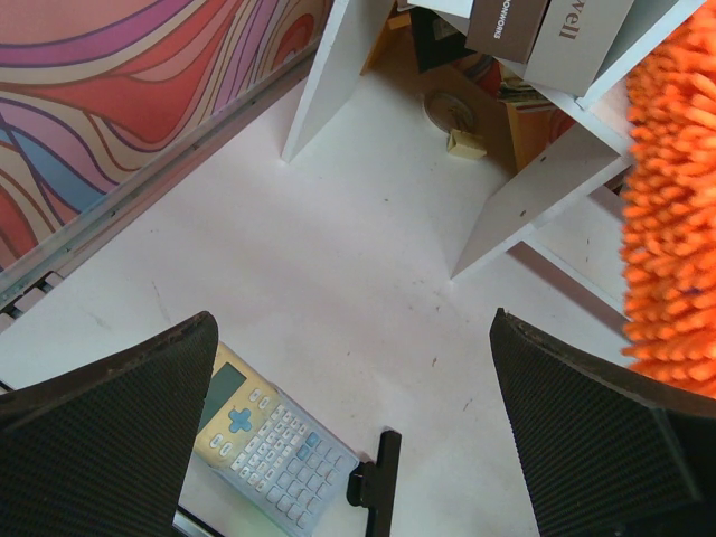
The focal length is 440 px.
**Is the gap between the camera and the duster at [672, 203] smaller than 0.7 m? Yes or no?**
Yes.

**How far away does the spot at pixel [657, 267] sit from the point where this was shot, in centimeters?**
Approximately 28.2 cm.

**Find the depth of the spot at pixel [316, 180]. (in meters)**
Approximately 0.515 m.

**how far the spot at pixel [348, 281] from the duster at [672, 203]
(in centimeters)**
Approximately 29.3 cm.

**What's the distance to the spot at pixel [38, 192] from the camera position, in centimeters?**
Approximately 37.7 cm.

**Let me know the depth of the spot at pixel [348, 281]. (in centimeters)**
Approximately 47.3 cm.

